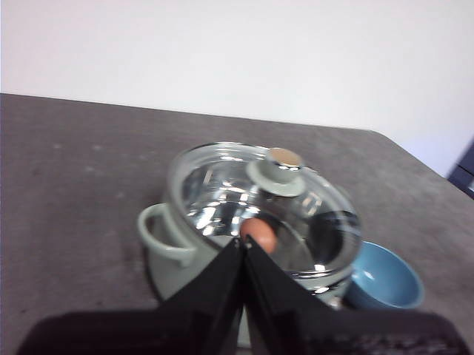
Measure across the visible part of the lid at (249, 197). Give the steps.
Physical span ≈ 23.6 cm
Edges: (169, 171), (359, 234)
Span in pixels = √((359 - 169)² + (234 - 171)²) = 200 px
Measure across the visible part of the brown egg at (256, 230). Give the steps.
Physical span ≈ 5.3 cm
Edges: (242, 222), (276, 243)
Span in pixels = √((276 - 242)² + (243 - 222)²) = 40 px
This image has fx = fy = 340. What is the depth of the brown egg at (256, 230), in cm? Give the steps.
Distance from the camera = focal length × physical span / span in pixels = 340 × 5.3 / 40 = 45.0 cm
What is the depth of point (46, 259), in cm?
40.2
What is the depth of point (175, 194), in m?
0.355
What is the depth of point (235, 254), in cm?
11.1
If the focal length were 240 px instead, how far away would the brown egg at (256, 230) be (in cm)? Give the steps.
Distance from the camera = focal length × physical span / span in pixels = 240 × 5.3 / 40 = 31.8 cm
